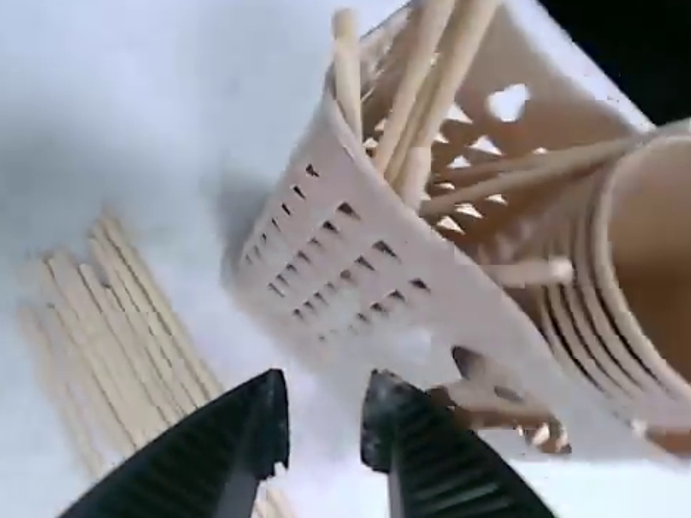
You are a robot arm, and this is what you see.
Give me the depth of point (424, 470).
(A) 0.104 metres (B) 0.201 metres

(A)

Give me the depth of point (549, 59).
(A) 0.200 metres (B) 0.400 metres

(A)

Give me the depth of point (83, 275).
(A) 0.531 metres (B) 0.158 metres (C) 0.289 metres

(C)

